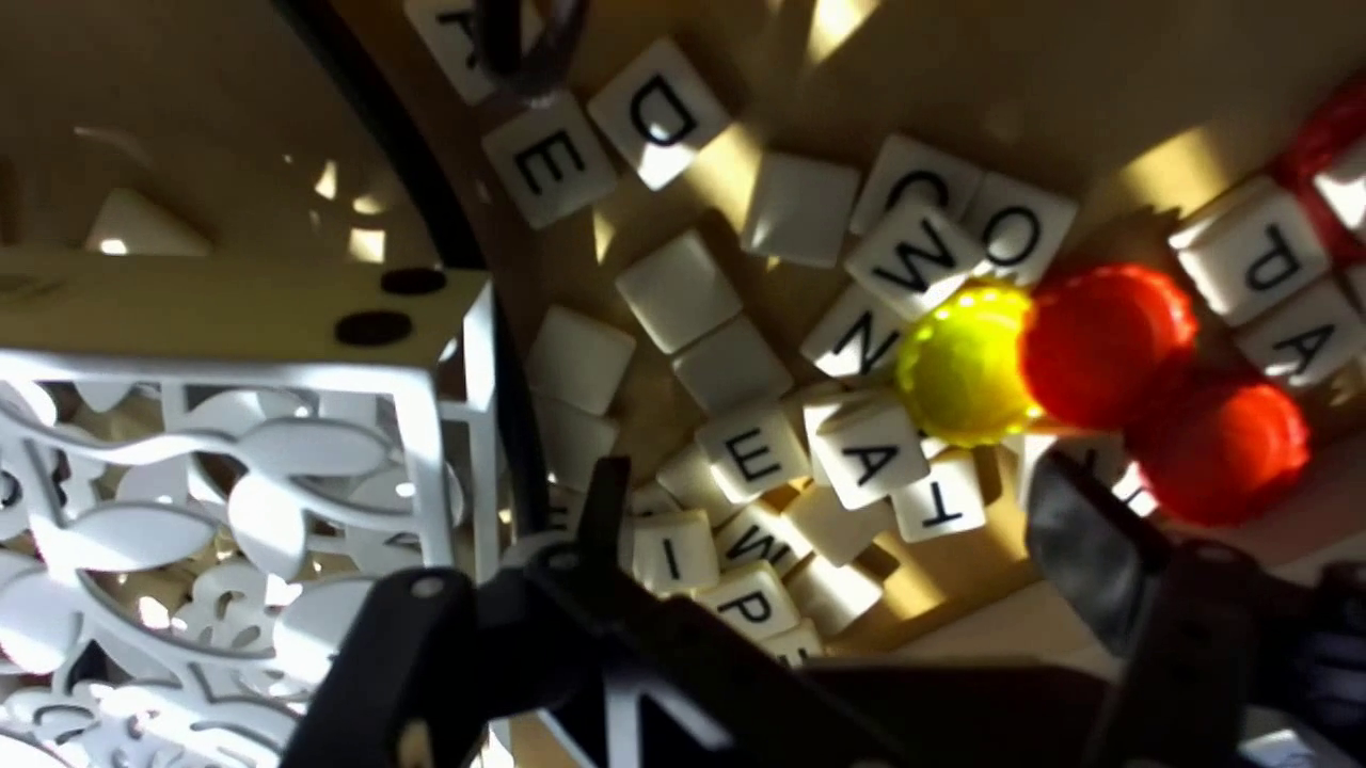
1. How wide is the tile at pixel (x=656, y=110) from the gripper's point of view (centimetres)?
1.9
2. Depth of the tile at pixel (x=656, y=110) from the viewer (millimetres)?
138
